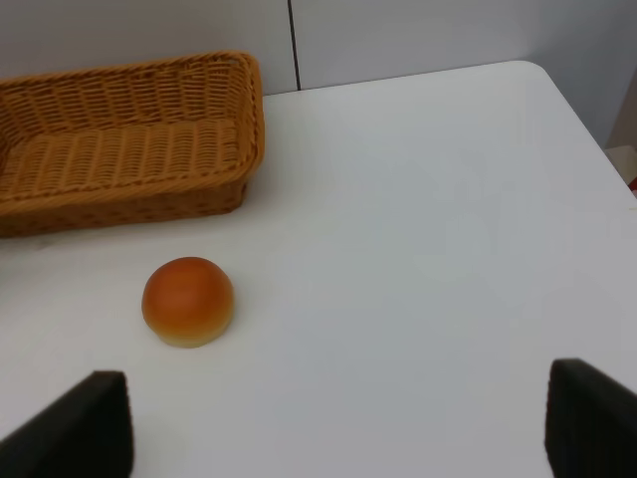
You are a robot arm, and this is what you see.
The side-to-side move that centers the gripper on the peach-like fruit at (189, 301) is 9.3 cm left.
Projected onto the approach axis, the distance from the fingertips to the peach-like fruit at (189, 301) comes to 27.6 cm.
